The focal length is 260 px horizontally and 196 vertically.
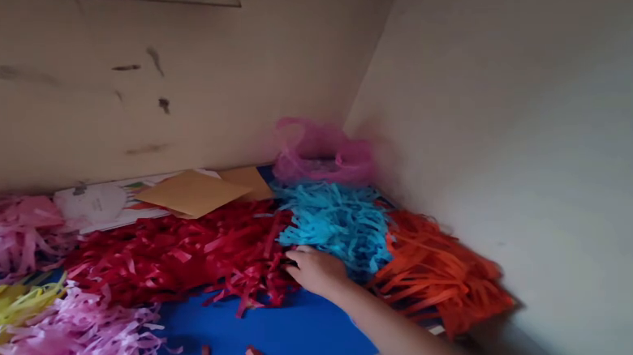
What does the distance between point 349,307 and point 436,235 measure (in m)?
0.281

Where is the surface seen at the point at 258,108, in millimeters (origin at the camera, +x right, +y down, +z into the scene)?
(-126, -189, 581)

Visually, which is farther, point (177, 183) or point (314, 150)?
point (314, 150)

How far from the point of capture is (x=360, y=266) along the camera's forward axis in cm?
43.3

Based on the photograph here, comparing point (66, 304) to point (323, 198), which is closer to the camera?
point (66, 304)

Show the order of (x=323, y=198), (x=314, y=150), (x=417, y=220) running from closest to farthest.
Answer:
(x=323, y=198) < (x=417, y=220) < (x=314, y=150)

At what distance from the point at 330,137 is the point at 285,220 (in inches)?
11.62

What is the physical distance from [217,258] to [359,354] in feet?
1.032

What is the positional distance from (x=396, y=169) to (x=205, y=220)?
17.30 inches

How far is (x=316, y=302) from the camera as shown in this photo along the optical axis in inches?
14.73

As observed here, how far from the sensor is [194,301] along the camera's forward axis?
13.11 inches

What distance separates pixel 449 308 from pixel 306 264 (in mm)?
255

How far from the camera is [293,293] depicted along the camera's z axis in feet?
1.241

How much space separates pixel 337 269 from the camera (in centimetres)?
38.4

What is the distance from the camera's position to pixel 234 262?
0.378 meters

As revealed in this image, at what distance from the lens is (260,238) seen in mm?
426

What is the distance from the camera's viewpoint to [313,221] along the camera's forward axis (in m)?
0.441

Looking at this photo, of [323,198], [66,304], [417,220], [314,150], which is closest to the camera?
[66,304]

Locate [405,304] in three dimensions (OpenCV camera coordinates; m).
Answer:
(0.142, 0.266, 0.389)

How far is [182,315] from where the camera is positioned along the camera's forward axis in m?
0.310

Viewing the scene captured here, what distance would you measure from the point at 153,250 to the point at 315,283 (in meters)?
0.269

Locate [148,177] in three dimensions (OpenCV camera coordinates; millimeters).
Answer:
(-381, -3, 544)
